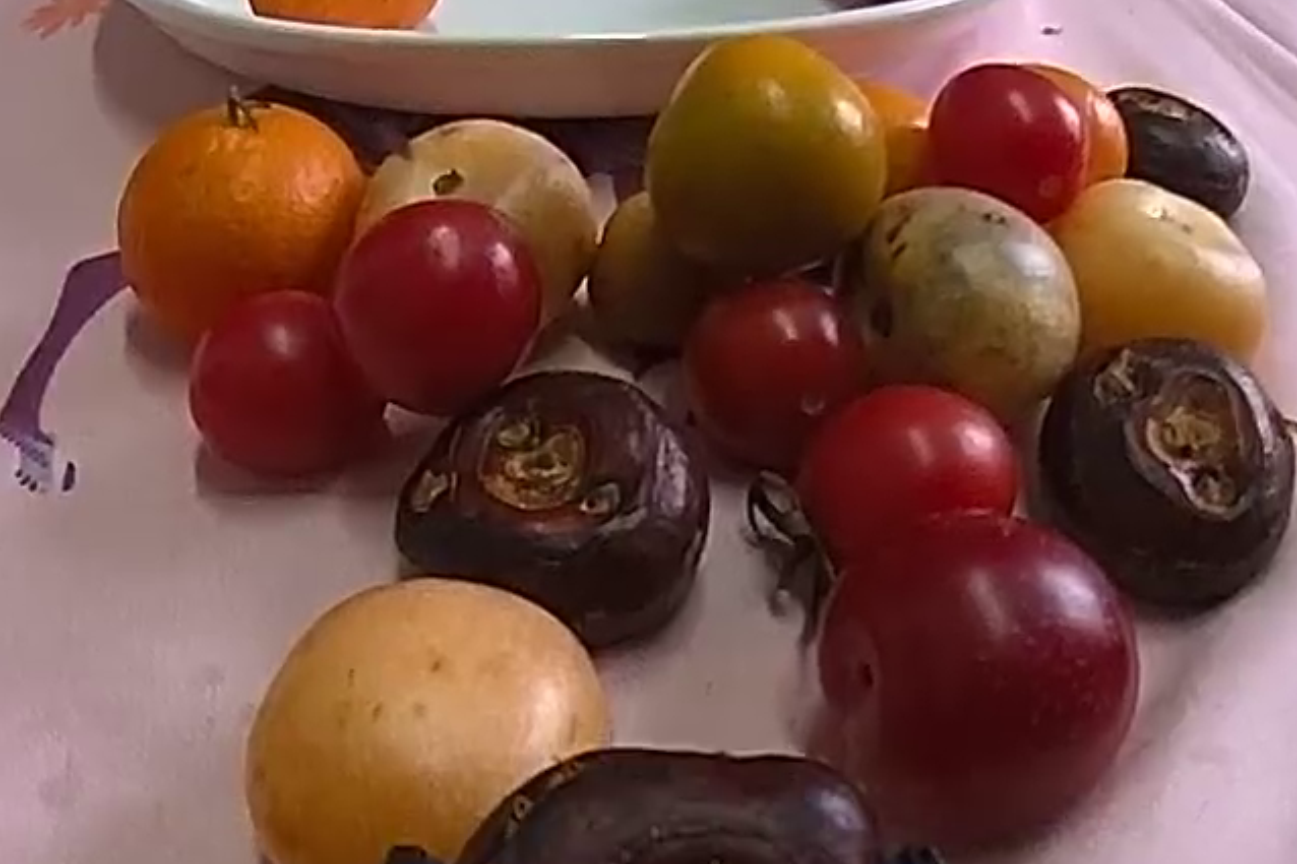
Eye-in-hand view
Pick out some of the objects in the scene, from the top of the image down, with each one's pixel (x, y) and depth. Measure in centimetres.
red cherry tomato: [1019, 135], 19.8 cm
yellow round fruit: [765, 157], 17.8 cm
yellow round fruit: [513, 169], 19.9 cm
yellow round fruit: [1147, 261], 19.3 cm
green brown round fruit: [962, 291], 18.0 cm
red cherry tomato: [438, 303], 16.9 cm
red cherry tomato: [767, 364], 18.2 cm
red cherry tomato: [277, 389], 18.0 cm
red cherry tomato: [897, 458], 16.6 cm
red cherry tomato: [978, 673], 13.6 cm

